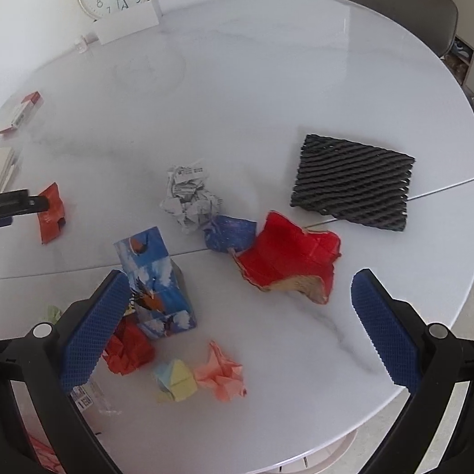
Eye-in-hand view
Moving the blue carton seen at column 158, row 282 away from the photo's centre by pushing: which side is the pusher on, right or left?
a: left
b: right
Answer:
b
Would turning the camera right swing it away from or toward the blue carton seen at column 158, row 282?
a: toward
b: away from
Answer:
b
